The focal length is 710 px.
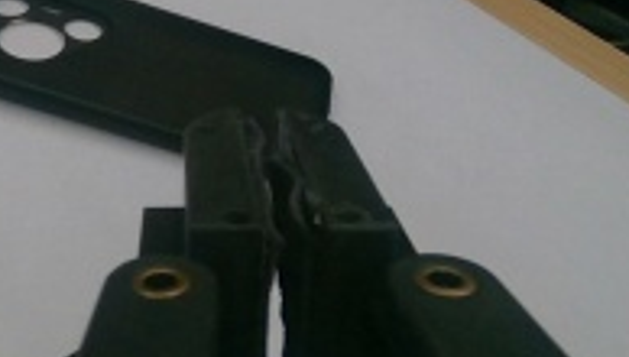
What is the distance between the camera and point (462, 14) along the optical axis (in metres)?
0.42

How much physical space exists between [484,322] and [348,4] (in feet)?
1.12

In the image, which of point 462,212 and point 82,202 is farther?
point 462,212

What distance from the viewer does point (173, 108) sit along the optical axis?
28.4 centimetres

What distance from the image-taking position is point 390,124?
1.075ft

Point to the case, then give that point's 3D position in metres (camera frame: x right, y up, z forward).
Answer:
(118,66), at (-0.084, 0.048, 0.291)

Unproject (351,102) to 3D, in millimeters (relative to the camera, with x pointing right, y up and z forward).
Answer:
(16, 35, 330)

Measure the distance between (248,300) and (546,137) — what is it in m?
0.31

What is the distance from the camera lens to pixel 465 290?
0.07m

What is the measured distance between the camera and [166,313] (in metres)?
0.06

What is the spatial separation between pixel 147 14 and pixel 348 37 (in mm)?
107

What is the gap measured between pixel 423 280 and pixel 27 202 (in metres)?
0.20

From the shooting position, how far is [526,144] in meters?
0.35

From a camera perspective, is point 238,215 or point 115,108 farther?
point 115,108

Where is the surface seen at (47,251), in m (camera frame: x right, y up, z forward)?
(-0.087, -0.024, 0.222)

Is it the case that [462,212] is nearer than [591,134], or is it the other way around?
[462,212]

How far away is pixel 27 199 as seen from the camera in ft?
0.76

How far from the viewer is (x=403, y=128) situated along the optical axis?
1.076 feet
